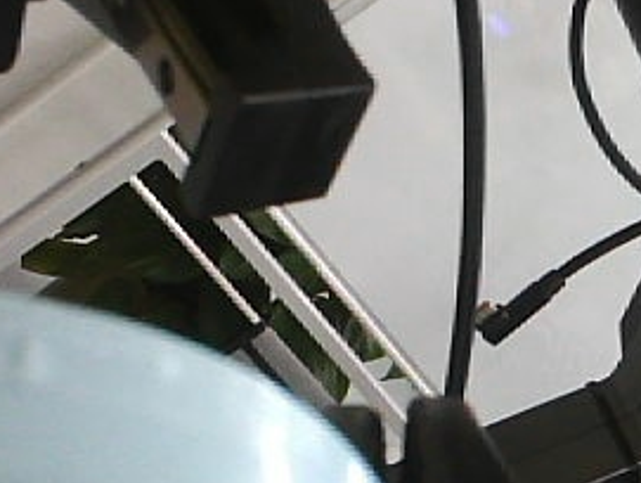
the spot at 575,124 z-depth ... 1.2 m.
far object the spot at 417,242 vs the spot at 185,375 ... The spot at 417,242.
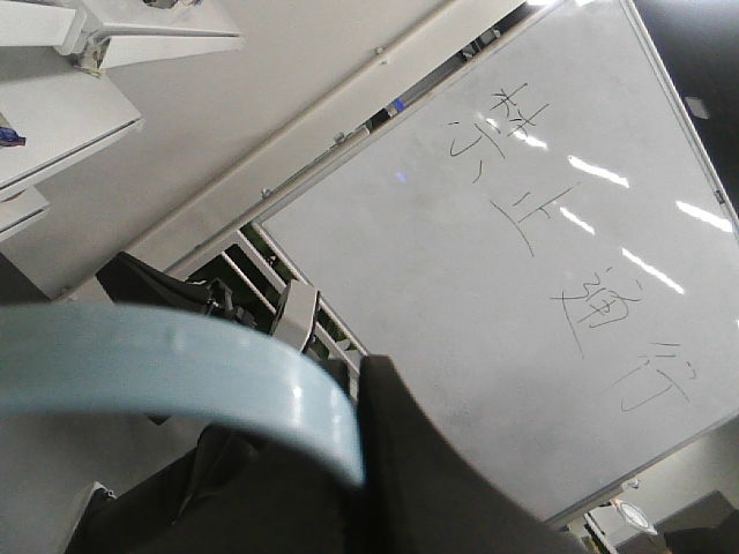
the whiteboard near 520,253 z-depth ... 1.3 m.
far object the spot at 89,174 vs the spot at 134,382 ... The spot at 89,174.
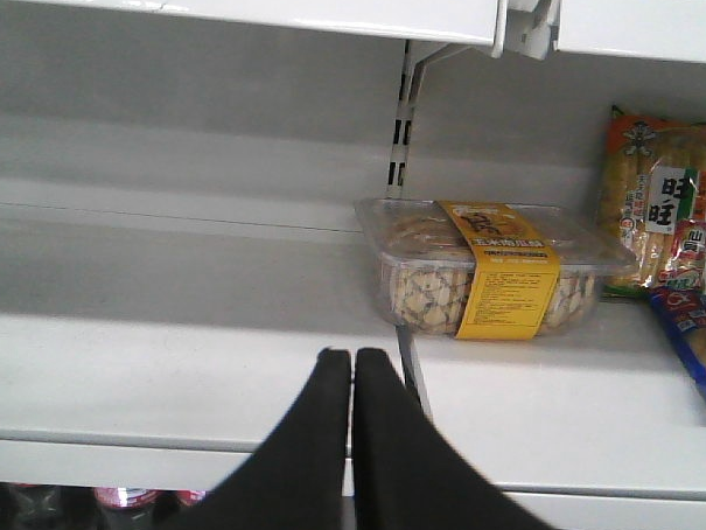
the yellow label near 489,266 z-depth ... 0.5 m.
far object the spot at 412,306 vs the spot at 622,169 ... The spot at 622,169.
